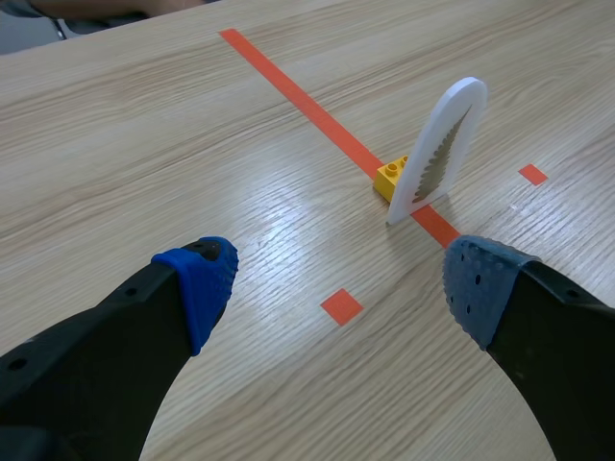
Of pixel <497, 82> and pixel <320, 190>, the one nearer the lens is pixel <320, 190>.
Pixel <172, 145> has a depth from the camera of 31.5 centimetres.
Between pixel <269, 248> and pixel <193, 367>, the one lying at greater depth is pixel <269, 248>.
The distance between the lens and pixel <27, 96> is 33.5 centimetres.
